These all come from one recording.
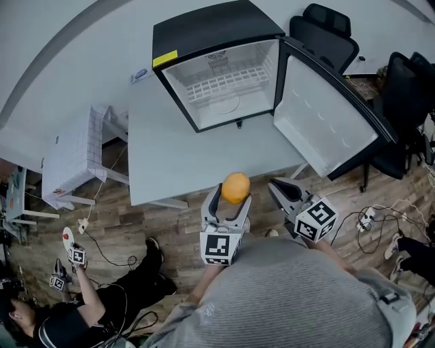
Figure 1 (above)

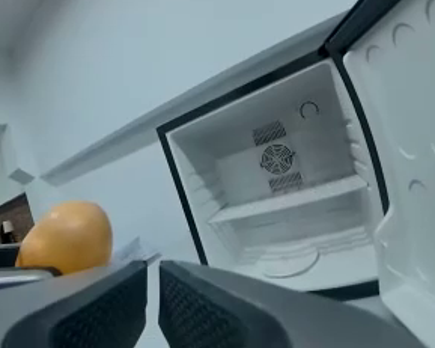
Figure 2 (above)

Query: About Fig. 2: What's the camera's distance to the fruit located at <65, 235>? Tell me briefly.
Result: 12.0 centimeters or so.
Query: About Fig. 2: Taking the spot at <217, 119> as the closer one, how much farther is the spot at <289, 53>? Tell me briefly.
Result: The gap is 48.1 centimeters.
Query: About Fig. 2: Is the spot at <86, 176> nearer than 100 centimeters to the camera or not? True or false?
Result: false
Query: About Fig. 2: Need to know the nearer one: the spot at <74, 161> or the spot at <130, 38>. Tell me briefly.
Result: Closer: the spot at <130, 38>
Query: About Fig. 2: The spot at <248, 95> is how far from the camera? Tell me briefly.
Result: About 44.0 centimeters.
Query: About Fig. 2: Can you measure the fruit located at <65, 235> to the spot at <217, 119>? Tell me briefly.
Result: I'd say 45.6 centimeters.
